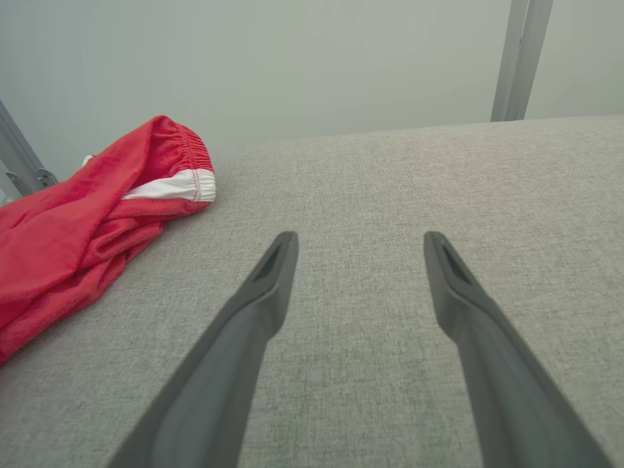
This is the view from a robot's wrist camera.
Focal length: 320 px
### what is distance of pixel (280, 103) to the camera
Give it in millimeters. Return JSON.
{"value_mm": 610}

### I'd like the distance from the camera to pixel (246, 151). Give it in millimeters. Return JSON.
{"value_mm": 336}

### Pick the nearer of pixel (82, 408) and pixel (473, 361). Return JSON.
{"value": "pixel (473, 361)"}

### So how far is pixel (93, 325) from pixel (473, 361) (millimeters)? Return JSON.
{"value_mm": 193}

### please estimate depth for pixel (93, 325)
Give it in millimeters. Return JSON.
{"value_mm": 182}

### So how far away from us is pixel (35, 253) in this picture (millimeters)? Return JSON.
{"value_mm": 186}

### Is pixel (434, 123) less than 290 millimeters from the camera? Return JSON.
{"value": false}

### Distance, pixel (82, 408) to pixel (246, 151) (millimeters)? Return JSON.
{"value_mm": 252}

